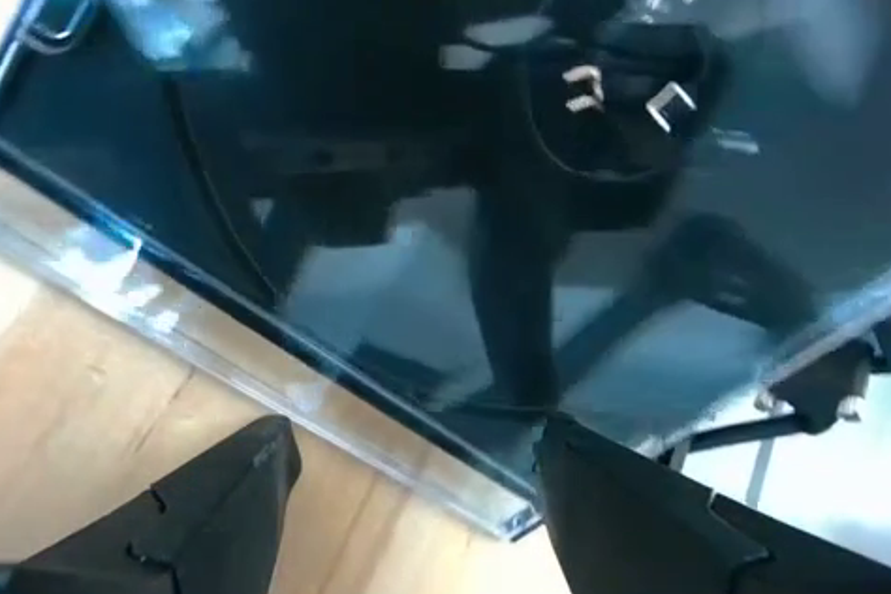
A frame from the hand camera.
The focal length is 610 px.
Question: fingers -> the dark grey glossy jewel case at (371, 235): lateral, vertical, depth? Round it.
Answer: Left 1 centimetre / up 3 centimetres / forward 2 centimetres

